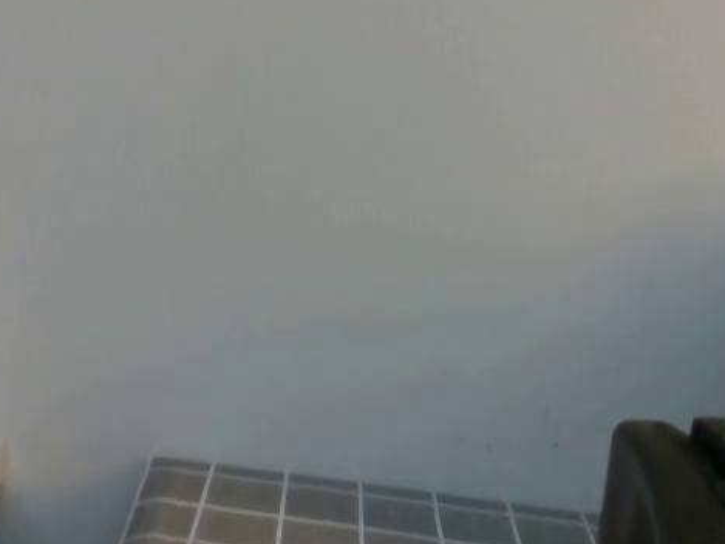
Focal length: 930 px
From the lens, the spot at pixel column 201, row 234 is about 565 millimeters away.
The spot at pixel column 33, row 336 appears at a camera distance of 582 millimeters.
The 3D distance between the spot at pixel column 28, row 350 and the spot at pixel column 138, row 377 comes to 71 millimeters.
By my estimate, the spot at pixel column 138, row 377 is 594 millimeters from the camera.
Seen from the camera, the spot at pixel column 348, row 163 lies at a depth of 554 millimeters.
The distance from the camera to the spot at pixel column 14, row 529 is 625 millimeters.
Looking through the camera, the spot at pixel column 28, row 350 is about 585 millimeters away.
The range from the camera to the spot at pixel column 633, row 133 is 558 millimeters.
